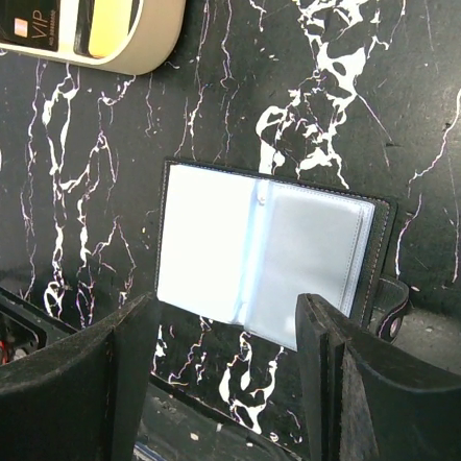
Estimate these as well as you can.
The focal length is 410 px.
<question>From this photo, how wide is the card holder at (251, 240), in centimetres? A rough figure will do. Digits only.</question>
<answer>10</answer>
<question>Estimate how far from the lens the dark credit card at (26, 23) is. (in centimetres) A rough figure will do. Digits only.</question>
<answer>30</answer>
